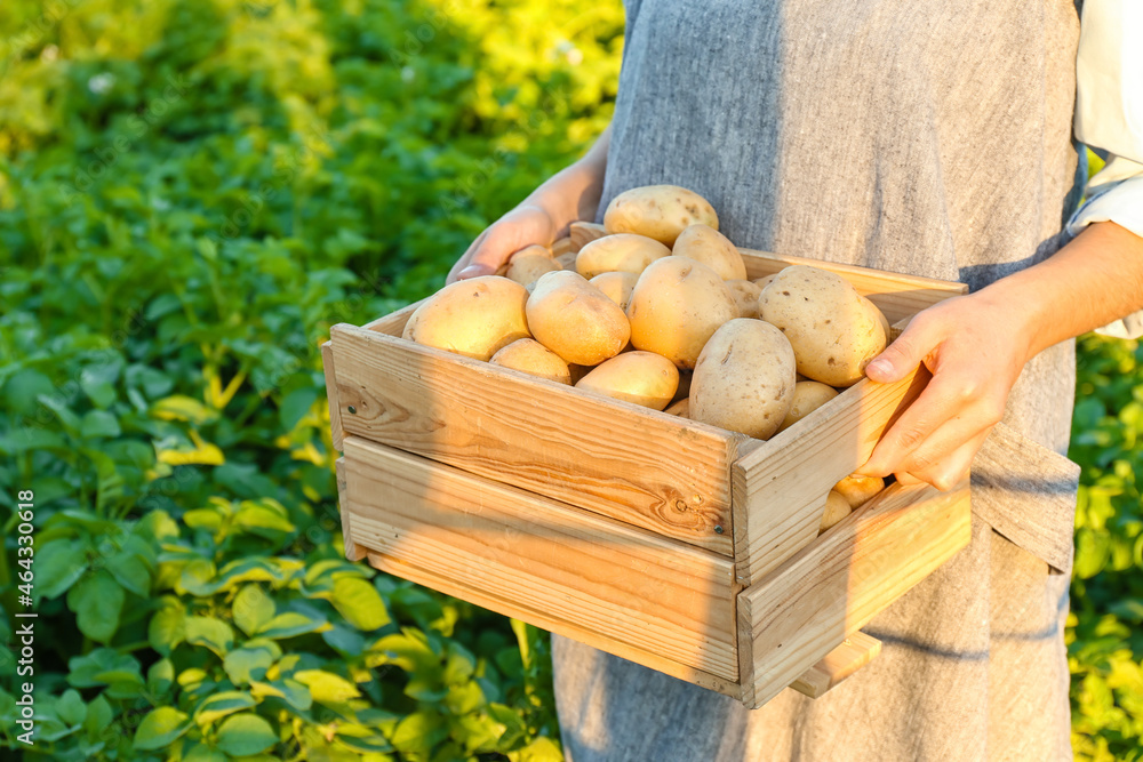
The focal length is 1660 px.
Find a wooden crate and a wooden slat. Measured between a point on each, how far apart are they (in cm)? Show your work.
Wooden crate: at (638, 506), depth ≈ 109.2 cm
Wooden slat: at (541, 434), depth ≈ 111.5 cm
Difference across the image ≈ 7.9 cm
Depth difference = 111.5 - 109.2 = 2.3 cm
Total distance = √(difference across the image² + depth difference²) = √(7.9² + 2.3²) = 8.2 cm
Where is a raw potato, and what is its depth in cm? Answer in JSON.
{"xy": [472, 317], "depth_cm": 120.2}
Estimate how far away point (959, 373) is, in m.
1.127
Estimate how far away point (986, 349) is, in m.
1.139
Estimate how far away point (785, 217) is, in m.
1.339
